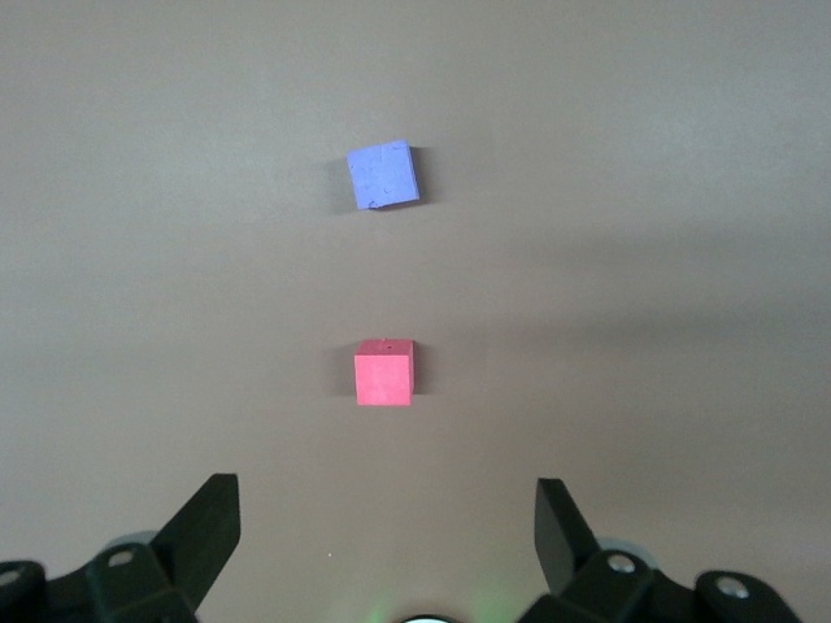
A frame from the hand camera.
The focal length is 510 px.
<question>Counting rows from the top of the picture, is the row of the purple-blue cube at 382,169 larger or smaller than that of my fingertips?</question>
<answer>smaller</answer>
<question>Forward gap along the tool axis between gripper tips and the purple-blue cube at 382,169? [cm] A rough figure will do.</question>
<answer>36</answer>
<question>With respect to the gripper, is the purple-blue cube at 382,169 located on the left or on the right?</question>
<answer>left</answer>
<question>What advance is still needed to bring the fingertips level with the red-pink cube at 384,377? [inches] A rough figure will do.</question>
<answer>15</answer>
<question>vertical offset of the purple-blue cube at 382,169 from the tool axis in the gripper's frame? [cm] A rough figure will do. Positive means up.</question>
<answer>18</answer>
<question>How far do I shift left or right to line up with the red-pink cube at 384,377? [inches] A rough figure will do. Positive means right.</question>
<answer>-1</answer>
